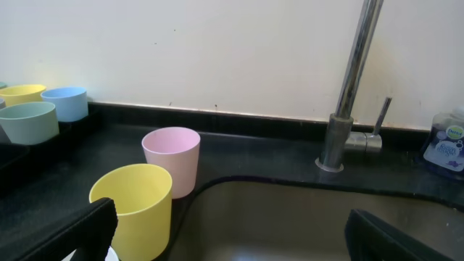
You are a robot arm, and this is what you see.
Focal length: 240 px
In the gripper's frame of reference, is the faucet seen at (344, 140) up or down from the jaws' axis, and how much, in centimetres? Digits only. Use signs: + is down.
11.0
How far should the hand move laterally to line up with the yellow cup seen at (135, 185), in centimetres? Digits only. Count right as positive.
-10.7
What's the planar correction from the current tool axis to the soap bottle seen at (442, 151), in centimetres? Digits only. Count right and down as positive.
[33.9, 13.2]
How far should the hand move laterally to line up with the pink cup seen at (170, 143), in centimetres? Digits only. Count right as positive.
-9.2
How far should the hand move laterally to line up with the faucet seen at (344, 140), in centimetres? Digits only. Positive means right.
17.2
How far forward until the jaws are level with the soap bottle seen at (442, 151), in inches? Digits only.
10.2
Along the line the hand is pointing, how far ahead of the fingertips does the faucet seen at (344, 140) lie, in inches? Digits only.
10.0
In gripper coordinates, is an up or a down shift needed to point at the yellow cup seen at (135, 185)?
down
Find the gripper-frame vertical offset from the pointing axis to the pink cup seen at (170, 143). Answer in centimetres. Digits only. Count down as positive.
10.0
